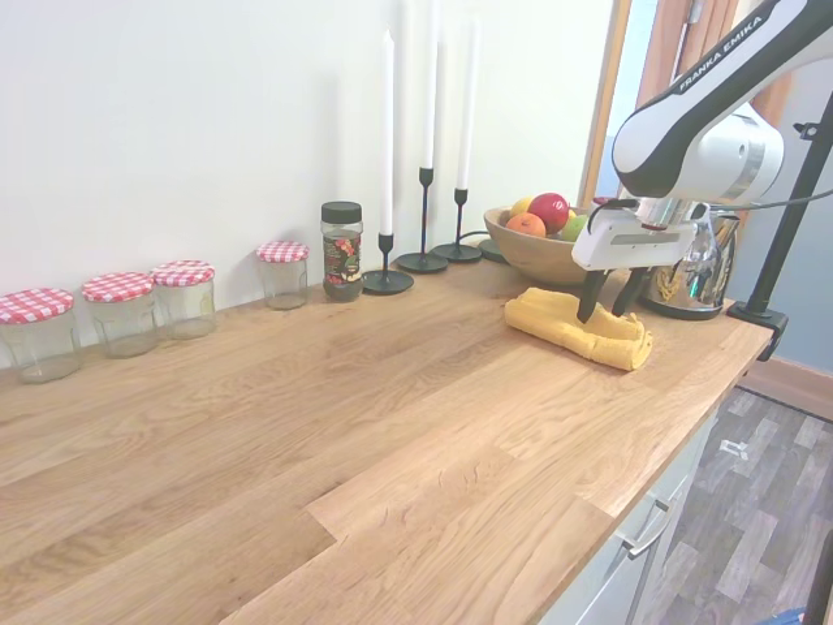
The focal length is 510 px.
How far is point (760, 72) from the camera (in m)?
0.423
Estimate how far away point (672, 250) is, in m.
0.739
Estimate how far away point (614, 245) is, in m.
0.674
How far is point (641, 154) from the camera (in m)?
0.521
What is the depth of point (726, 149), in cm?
51.5
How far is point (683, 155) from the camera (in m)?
0.505
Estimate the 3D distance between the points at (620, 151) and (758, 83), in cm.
13.6
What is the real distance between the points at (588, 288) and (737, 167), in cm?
25.8
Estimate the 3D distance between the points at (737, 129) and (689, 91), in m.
0.086
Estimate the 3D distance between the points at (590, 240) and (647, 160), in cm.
15.8
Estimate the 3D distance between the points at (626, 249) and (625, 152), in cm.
18.5
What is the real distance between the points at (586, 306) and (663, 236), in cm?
14.2
